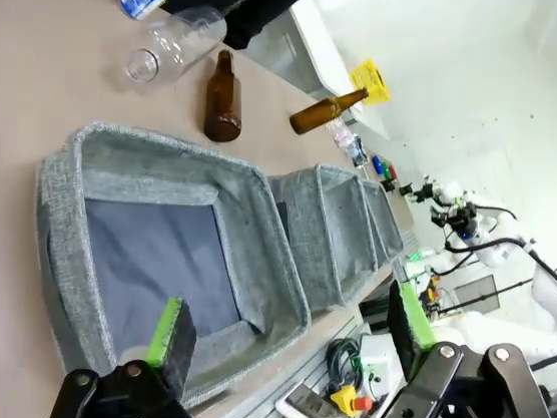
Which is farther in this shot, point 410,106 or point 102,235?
point 410,106

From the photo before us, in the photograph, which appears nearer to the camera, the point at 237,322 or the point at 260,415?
the point at 237,322

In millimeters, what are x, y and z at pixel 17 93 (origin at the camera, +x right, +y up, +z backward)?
(-245, 107, -267)

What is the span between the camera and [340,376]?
85.9cm

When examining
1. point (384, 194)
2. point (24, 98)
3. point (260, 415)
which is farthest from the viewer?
point (384, 194)

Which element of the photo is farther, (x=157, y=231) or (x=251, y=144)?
(x=251, y=144)

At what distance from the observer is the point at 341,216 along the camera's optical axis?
30.67 inches

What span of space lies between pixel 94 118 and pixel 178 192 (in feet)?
0.432

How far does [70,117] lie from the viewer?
12.55 inches

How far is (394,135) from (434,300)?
181.6 cm

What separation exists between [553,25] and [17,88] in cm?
370.6

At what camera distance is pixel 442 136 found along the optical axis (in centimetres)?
320.6

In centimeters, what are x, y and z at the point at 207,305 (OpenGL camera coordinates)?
(-8.1, -11.0, -40.1)

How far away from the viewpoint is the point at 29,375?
205 mm

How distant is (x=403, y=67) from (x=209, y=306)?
3169 mm

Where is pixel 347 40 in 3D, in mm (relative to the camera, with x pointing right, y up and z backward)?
(497, 1207, -2392)

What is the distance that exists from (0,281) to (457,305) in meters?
2.636

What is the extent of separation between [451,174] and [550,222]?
108.0cm

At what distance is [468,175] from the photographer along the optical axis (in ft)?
10.122

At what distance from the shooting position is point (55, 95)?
30.7 centimetres

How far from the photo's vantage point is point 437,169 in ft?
10.608

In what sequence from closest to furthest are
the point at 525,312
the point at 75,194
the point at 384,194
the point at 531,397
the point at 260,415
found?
the point at 531,397 < the point at 75,194 < the point at 260,415 < the point at 384,194 < the point at 525,312

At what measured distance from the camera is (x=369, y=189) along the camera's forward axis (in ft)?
3.535
